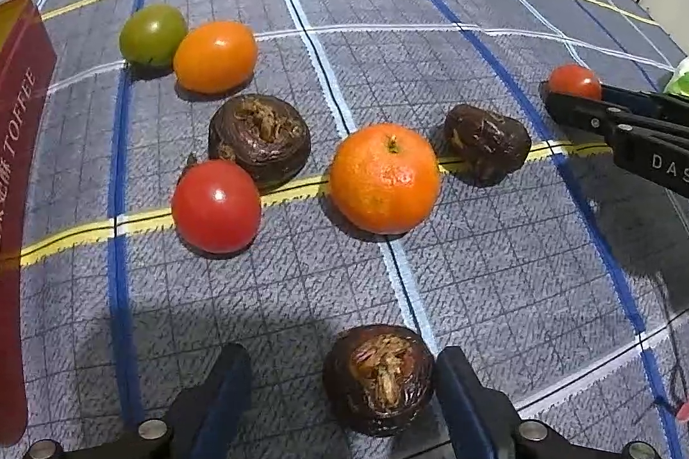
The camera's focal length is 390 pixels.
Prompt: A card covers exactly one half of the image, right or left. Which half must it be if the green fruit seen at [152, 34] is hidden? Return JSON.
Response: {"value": "left"}

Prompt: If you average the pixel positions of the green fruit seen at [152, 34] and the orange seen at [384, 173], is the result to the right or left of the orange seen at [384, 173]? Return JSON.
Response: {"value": "left"}

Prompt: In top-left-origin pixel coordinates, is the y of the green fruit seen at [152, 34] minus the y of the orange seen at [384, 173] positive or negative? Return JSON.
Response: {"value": "negative"}

